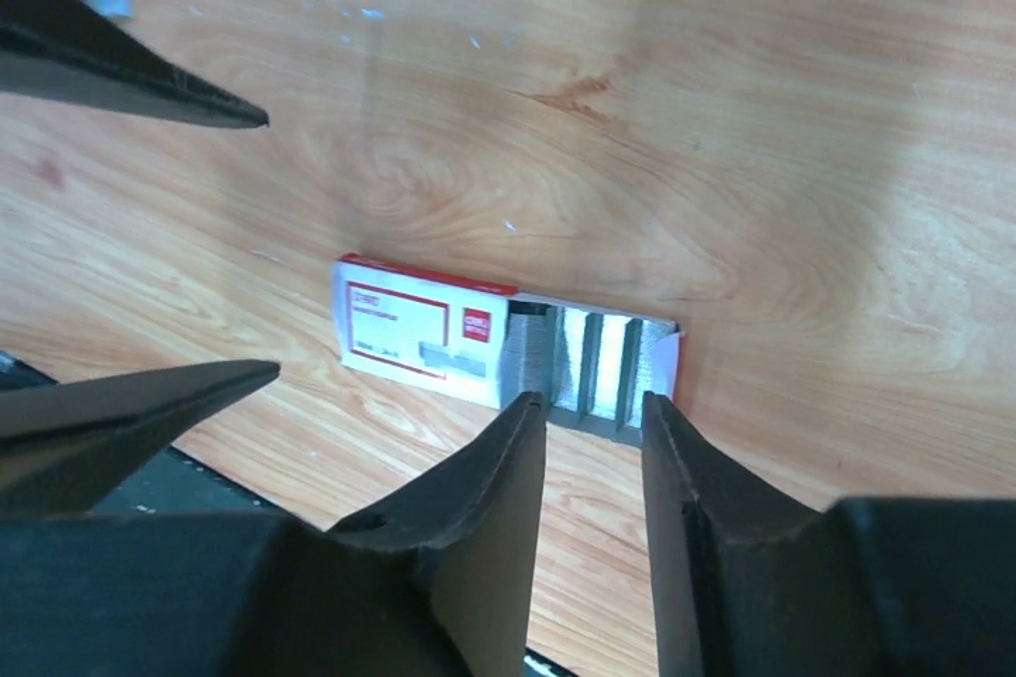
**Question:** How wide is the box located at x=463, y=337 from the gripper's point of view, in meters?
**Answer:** 0.041 meters

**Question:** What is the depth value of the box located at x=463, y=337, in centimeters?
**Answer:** 19.5 centimeters.

